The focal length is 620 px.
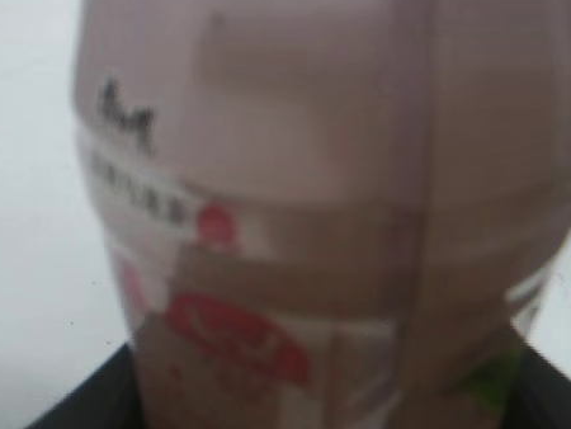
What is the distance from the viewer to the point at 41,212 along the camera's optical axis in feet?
0.85

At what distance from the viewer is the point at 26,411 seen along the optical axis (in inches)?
7.54

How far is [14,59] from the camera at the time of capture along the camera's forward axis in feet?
1.15

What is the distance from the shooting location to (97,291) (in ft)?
0.76

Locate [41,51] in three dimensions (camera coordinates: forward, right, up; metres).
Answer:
(0.360, -0.140, 0.094)

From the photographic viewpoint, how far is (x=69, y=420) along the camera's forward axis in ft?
0.24

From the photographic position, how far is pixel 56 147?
29.3 cm

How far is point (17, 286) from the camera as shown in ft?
0.75

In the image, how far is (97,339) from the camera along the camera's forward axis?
214mm

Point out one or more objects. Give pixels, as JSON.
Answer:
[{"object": "bottle", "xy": [347, 136]}]

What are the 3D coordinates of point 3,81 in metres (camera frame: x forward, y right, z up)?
(0.331, -0.148, 0.070)
